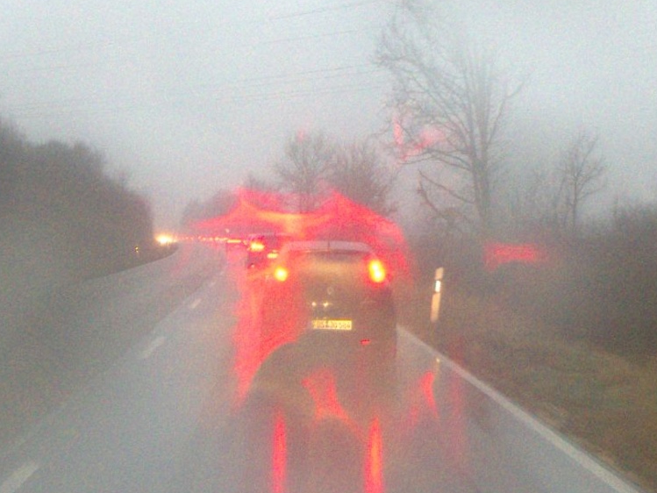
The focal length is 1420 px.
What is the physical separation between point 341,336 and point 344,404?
74cm

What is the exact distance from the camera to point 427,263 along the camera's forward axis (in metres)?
25.4

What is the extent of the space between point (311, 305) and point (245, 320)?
2.57ft

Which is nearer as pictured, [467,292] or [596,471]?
[596,471]

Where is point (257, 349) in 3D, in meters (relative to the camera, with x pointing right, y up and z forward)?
(-0.80, -1.11, 15.98)

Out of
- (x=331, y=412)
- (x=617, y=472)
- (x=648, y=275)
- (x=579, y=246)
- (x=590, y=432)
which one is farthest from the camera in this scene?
(x=579, y=246)

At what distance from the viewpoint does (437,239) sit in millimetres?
25122

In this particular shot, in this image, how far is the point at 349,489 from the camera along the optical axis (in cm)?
1606

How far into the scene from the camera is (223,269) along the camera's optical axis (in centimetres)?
4385

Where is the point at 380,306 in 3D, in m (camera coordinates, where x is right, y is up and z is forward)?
(0.59, -0.66, 16.22)

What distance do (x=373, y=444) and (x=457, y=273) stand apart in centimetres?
939

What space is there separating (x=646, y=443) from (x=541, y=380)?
4.63 m

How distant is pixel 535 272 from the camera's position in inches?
1405

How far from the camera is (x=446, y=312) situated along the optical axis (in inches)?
991

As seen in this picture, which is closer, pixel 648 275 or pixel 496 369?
pixel 496 369

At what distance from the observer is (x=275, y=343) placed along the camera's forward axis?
53.0 ft

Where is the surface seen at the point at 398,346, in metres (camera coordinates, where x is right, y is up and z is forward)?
(0.80, -1.09, 16.06)

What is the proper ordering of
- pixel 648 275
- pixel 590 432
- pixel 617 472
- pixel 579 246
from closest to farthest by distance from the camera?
pixel 617 472, pixel 590 432, pixel 648 275, pixel 579 246

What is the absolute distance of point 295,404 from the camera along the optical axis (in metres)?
16.2

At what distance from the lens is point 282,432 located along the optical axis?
16.1m

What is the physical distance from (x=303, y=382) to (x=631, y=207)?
12.3 m

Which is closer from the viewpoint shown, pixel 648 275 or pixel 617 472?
pixel 617 472

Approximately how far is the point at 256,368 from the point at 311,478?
4.40 feet
